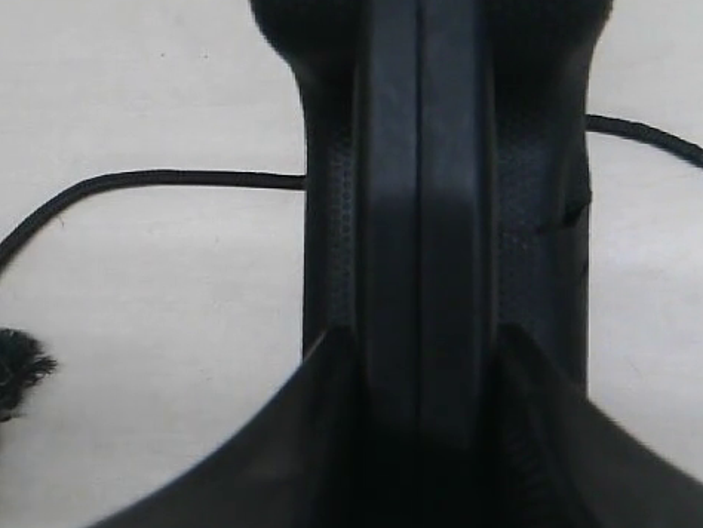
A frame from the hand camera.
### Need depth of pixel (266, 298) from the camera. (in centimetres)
The depth is 33.1 centimetres.

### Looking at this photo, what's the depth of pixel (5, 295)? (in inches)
Maybe 13.9 inches.

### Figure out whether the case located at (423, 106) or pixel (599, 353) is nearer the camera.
Should be the case located at (423, 106).

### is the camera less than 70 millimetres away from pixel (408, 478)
no

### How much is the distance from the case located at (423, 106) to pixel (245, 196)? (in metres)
Somewhere around 0.238 metres.

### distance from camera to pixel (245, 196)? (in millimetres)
About 335 millimetres.

